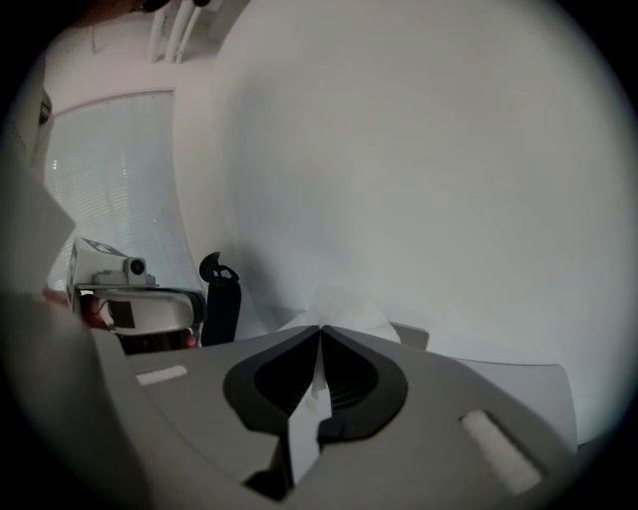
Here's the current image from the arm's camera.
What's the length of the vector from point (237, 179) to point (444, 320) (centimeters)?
Around 89.9 cm, point to point.
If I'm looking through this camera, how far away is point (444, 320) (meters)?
Depth: 0.257 m.
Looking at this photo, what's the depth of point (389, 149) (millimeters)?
Maybe 228 mm.
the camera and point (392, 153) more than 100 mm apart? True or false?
true
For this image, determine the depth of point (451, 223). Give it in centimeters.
Depth: 20.5 cm.
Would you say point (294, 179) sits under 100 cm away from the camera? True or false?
true
